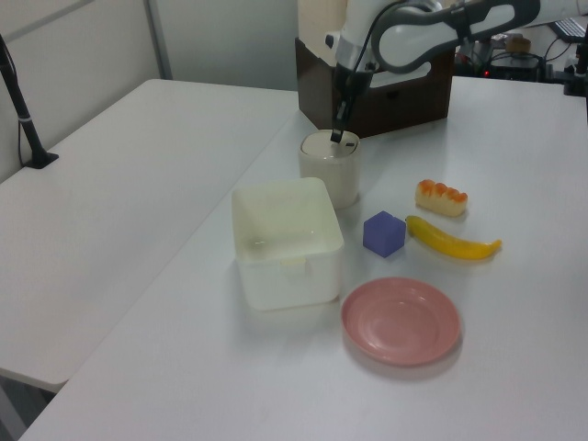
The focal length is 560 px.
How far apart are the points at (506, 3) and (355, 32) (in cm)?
27.3
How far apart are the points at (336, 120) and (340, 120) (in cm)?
0.8
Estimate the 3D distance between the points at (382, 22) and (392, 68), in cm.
7.5
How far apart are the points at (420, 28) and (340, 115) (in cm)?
26.0
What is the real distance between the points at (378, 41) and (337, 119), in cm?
21.4
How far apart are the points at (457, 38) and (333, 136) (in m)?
0.365
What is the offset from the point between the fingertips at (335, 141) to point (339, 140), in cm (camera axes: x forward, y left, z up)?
-1.2, -0.7, 0.0
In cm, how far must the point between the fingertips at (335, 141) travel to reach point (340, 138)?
1.8
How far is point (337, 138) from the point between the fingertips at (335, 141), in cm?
2.2
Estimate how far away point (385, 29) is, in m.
0.907
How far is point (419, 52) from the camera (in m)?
0.903
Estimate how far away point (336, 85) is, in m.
1.095
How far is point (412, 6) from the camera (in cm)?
93.6
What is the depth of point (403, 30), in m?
0.892
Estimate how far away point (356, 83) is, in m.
1.073
